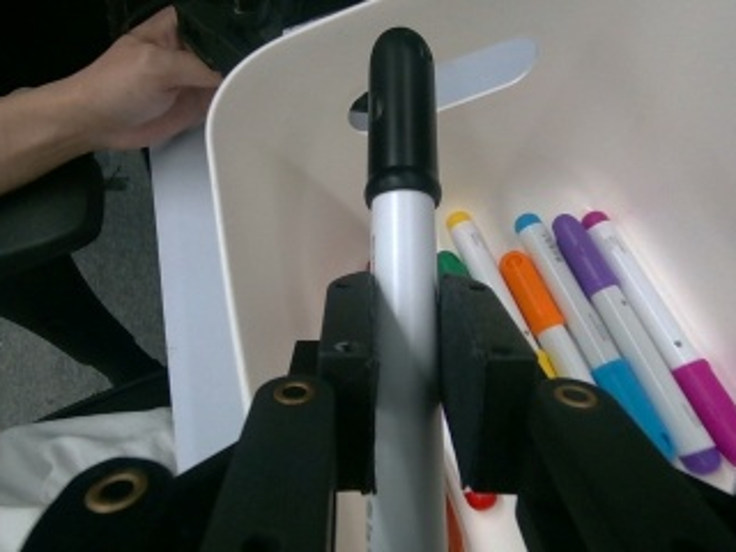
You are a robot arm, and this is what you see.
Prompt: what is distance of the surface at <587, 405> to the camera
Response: 6.9 cm.

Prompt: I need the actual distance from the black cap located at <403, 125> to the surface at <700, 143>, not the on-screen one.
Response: 15.1 cm.

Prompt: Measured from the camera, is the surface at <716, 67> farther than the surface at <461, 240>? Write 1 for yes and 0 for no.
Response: 0

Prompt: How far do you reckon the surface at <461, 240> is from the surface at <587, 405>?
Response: 21.5 cm.

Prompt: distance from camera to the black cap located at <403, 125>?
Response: 12.4 cm.

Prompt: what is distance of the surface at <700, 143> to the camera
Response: 20.5 cm.

